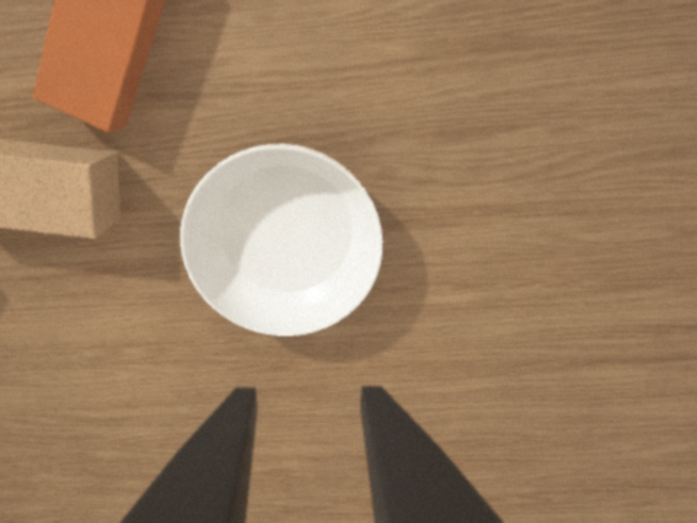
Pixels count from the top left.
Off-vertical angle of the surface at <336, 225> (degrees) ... 90
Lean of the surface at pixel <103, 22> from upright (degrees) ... 90
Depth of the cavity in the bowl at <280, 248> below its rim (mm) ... 28
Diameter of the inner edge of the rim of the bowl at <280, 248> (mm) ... 113
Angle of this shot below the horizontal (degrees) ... 67
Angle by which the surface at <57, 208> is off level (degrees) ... 0
